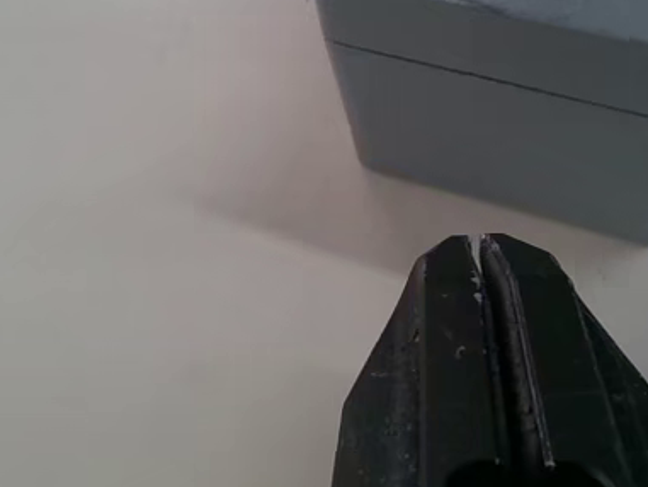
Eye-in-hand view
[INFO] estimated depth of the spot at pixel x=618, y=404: 6.1cm
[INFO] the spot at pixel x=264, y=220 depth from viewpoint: 15.2cm
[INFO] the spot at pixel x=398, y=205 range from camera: 14.7cm
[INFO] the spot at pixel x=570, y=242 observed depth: 13.6cm
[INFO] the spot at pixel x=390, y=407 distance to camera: 6.4cm
